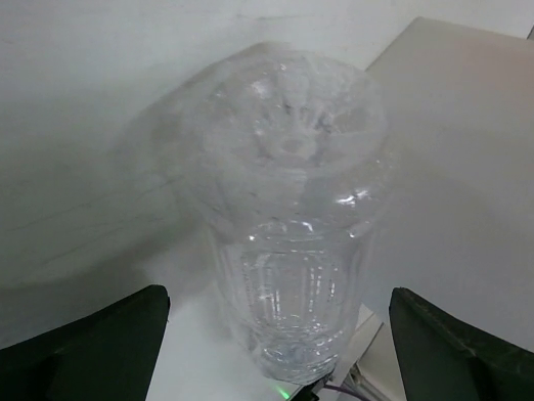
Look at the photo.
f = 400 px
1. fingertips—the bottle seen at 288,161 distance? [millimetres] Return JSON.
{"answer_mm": 59}
